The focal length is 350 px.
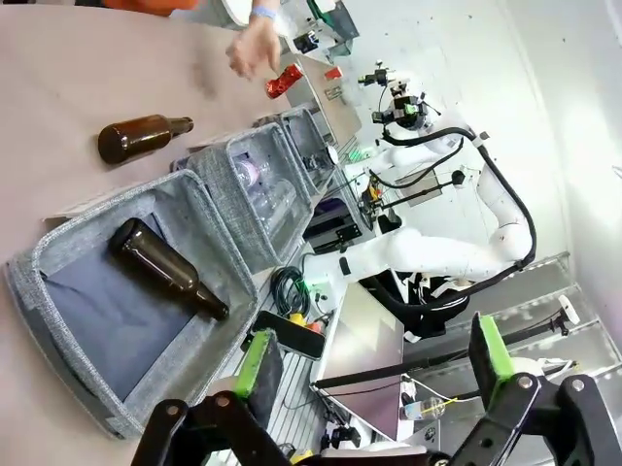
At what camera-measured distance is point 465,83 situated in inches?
115.56

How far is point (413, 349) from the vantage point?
3.570m

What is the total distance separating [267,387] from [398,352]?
1304mm

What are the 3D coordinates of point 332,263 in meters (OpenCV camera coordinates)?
(0.066, 0.078, 1.078)

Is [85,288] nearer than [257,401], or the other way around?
[257,401]

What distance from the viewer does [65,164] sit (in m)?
0.348

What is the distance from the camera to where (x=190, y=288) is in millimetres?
434

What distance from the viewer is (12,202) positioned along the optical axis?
0.271 m

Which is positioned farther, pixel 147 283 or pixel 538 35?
pixel 538 35

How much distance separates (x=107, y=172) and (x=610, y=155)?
3036 mm

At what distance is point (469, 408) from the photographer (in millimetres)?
2655

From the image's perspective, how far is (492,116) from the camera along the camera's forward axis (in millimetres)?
2987

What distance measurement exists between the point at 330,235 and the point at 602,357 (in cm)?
263.8

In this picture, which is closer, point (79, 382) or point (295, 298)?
point (79, 382)

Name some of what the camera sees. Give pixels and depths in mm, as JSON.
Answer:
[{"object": "red can", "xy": [283, 82], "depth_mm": 966}]

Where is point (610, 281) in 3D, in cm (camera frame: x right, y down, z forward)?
(274.1, 39.2, 236.6)

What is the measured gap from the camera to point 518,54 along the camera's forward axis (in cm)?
262.6

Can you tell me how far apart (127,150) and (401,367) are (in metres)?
0.669
